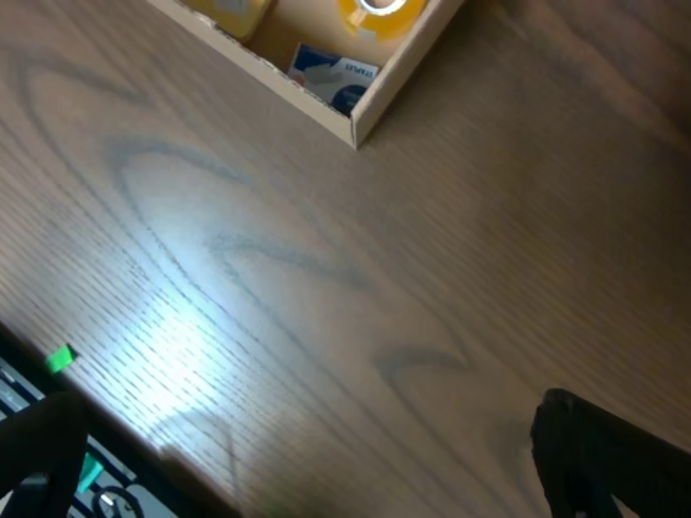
[request] For this image, determine the depth of pixel [569, 98].
[reply] 30.0 centimetres
[request] How far away does pixel [524, 338] sit from the point where this was shot?
[reply] 31.7 centimetres
[request] Quick one: depth of pixel [395, 423]?
[reply] 32.5 centimetres
[request] Can you tell how far pixel [95, 320] is from the camera?
[reply] 32.3 centimetres
[request] Give the depth of pixel [588, 212] relative to the camera.
[reply] 30.7 centimetres
